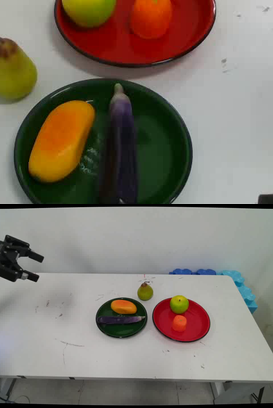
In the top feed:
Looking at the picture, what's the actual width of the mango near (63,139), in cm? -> 5.9
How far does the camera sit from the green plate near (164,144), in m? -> 0.575
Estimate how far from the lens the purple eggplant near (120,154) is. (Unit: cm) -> 52.5
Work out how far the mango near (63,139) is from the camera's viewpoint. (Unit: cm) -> 53.5
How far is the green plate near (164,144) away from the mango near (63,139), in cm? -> 13.6
